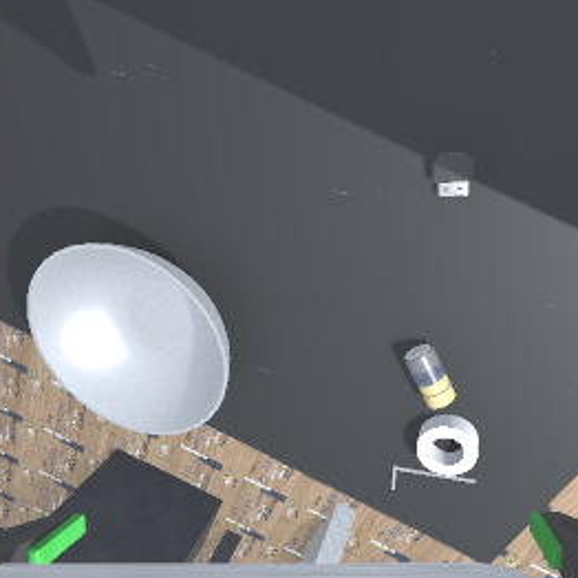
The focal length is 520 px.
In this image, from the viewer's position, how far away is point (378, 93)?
369 millimetres

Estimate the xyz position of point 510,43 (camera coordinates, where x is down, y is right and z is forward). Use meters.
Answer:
(-0.153, 0.141, 0.327)

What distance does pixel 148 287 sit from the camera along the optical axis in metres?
0.500

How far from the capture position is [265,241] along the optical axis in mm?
444

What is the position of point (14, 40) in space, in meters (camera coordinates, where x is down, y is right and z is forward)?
(-0.180, -0.197, 0.456)

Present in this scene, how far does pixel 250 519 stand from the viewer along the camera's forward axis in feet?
6.216

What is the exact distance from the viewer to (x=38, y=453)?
2.131m

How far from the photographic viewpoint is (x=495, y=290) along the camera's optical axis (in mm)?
387

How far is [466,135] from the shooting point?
356 millimetres

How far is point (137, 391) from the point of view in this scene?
20.52 inches

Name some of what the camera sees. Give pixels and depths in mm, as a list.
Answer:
- bowl (129, 336): 529 mm
- hex key (429, 475): 473 mm
- plug (453, 173): 358 mm
- battery (429, 376): 407 mm
